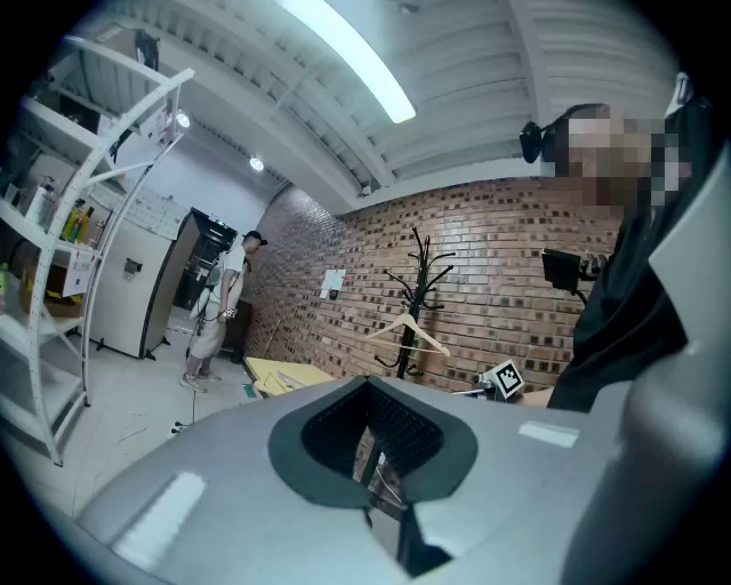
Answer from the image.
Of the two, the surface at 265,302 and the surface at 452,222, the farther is the surface at 265,302.
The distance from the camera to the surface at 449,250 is 1.09 m.
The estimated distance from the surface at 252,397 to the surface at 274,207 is 5.43 m.
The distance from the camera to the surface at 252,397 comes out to 1.71 m.
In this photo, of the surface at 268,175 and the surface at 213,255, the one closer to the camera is the surface at 213,255.
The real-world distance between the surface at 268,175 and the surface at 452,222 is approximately 6.91 m.
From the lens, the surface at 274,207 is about 4.95 m away.
